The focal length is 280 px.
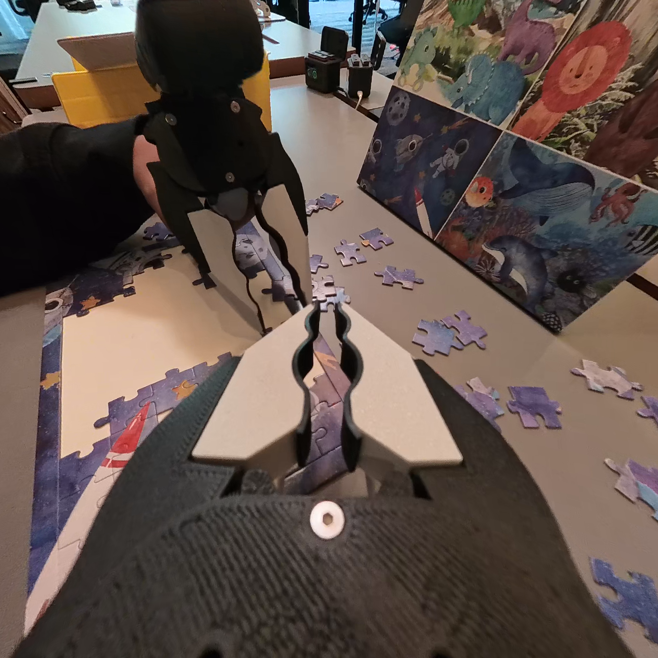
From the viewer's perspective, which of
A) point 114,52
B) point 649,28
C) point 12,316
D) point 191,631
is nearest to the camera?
point 191,631

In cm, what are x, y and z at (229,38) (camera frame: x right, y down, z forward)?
(-3.8, -11.0, 10.5)

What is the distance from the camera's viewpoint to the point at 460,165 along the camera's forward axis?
0.915ft

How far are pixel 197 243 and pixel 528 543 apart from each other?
215 mm

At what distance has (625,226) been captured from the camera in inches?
7.91

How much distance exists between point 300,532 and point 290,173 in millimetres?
218

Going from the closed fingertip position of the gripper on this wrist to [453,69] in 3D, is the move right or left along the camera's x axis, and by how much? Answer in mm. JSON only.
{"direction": "right", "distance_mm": 120}

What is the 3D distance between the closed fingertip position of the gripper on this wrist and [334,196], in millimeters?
276

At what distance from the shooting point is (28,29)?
2.951 m

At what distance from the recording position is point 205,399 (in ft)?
0.257

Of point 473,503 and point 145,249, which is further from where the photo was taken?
point 145,249

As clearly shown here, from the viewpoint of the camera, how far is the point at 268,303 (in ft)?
0.873

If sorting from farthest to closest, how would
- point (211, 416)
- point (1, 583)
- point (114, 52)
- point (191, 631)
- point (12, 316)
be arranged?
point (114, 52)
point (12, 316)
point (1, 583)
point (211, 416)
point (191, 631)

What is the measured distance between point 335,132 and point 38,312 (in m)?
0.495

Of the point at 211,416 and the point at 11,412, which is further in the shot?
the point at 11,412

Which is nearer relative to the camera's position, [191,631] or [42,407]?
[191,631]

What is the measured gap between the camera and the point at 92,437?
19.4 cm

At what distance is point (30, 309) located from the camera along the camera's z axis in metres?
0.259

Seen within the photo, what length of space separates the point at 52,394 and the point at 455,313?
0.341 m

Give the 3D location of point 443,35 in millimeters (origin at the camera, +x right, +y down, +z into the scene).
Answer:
(111, -285, 268)

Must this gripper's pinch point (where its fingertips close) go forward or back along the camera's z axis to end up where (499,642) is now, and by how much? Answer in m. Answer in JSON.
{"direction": "back", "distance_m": 0.115}

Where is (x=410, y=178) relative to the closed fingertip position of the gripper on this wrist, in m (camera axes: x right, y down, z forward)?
(0.095, -0.162, 0.170)

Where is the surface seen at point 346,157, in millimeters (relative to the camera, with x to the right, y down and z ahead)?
(27, -272, 438)

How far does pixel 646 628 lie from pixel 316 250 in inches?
13.60

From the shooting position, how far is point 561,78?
21.3 centimetres

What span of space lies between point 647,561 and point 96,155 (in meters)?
0.468

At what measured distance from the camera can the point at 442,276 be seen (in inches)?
11.34
